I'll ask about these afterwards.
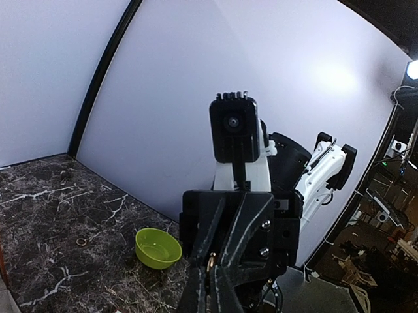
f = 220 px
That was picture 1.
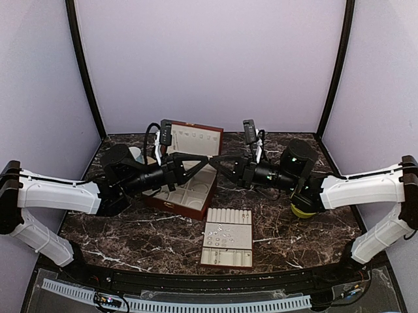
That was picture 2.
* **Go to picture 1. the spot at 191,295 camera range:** 0.068 m
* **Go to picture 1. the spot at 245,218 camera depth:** 0.134 m
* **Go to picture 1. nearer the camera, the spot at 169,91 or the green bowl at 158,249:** The green bowl at 158,249
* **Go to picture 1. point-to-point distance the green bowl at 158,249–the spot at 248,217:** 0.442 m
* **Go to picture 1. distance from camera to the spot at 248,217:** 0.135 m
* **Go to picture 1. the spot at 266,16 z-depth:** 0.615 m
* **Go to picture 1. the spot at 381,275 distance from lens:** 2.197 m
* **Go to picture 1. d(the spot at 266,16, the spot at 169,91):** 0.408 m
